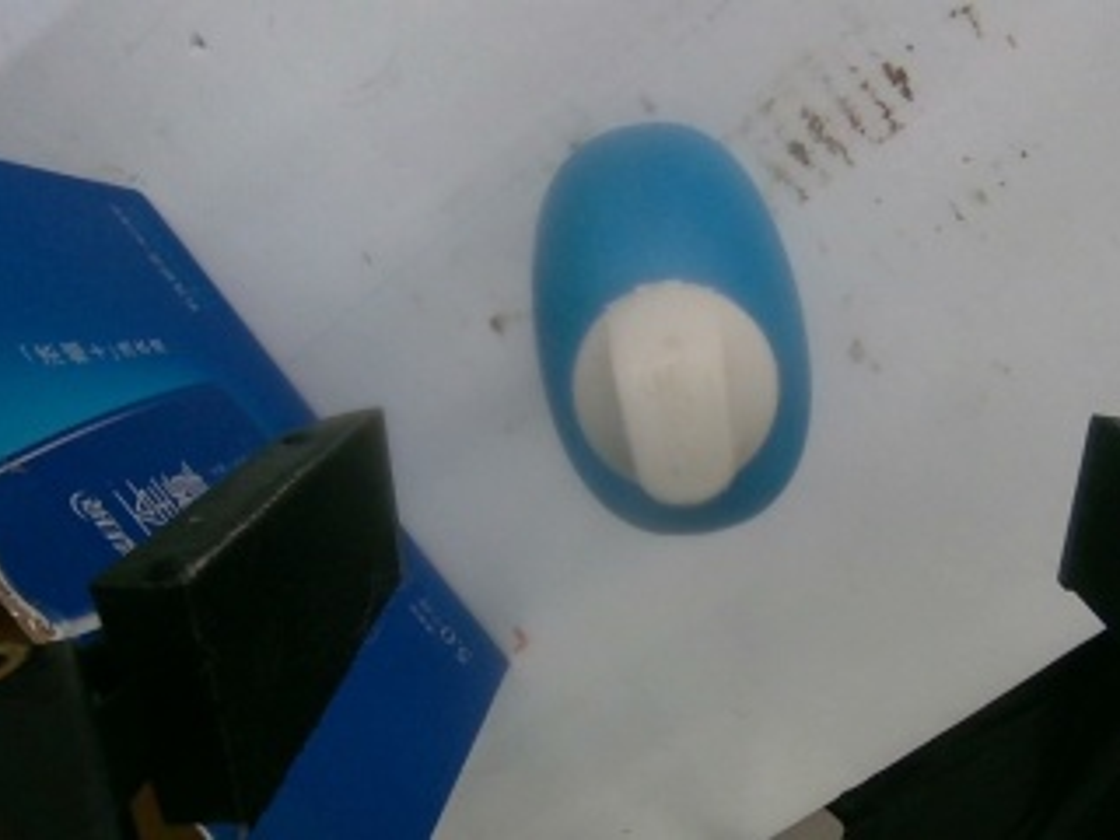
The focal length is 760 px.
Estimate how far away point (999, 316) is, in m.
0.30
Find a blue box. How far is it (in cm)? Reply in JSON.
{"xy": [99, 386], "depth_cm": 21.4}
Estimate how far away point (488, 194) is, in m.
0.30
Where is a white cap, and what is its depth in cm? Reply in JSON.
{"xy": [677, 365], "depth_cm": 11.2}
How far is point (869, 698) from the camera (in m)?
0.33
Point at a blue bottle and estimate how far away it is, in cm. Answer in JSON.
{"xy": [666, 295], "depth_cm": 11.8}
